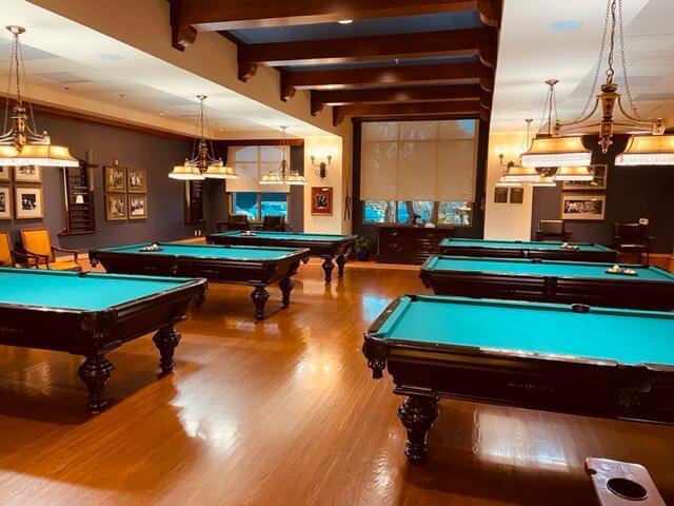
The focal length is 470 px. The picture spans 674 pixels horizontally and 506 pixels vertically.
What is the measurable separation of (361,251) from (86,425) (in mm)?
8438

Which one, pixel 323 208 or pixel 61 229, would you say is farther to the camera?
pixel 323 208

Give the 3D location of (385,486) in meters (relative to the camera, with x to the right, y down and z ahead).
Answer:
(0.26, 1.23, 2.49)

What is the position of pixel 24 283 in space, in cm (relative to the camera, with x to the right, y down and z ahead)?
(-271, 26, 410)

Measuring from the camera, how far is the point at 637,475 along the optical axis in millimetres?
1324

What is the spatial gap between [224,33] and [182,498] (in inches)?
200

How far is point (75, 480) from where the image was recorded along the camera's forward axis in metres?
2.51

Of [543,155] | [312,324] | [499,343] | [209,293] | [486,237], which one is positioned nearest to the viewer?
[499,343]

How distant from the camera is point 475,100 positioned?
333 inches

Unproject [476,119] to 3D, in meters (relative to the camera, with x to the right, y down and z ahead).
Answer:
(3.18, -3.04, 10.75)

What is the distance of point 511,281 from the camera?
4375 mm

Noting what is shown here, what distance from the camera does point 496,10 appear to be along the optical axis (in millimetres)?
3975

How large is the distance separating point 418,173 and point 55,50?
27.0 feet

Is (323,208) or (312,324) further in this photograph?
(323,208)

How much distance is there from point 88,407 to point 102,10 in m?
3.10

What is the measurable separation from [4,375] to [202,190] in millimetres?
8453

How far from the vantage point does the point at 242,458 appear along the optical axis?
2748 millimetres

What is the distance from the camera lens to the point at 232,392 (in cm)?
367

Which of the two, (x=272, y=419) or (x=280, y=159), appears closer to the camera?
(x=272, y=419)

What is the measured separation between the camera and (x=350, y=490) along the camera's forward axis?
2.46m

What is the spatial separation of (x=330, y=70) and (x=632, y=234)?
278 inches

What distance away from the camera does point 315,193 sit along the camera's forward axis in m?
10.9

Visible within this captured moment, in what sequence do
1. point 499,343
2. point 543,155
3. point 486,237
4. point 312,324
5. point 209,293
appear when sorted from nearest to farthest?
point 499,343
point 543,155
point 312,324
point 209,293
point 486,237
